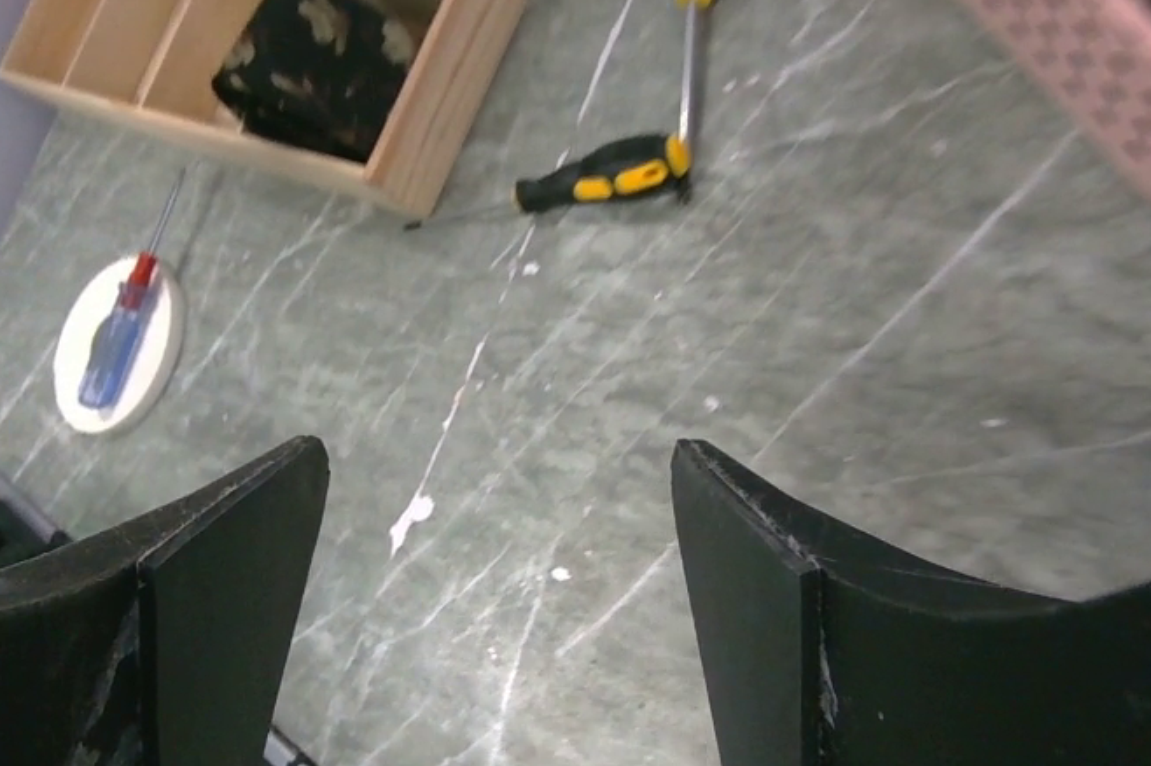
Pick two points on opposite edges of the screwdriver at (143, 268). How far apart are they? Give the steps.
Actual size ≈ 17.4 cm
Opposite edges: (90, 408), (181, 171)
Apparent size = √((181 - 90)² + (408 - 171)²) = 254 px
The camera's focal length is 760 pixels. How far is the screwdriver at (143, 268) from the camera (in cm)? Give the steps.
Depth = focal length × actual size / apparent size = 760 × 17.4 / 254 = 52.1 cm
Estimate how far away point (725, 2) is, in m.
0.352
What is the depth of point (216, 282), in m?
0.479
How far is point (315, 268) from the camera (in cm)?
43.8
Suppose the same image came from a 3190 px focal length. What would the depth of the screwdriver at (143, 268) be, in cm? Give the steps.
Depth = focal length × actual size / apparent size = 3190 × 17.4 / 254 = 218.5 cm
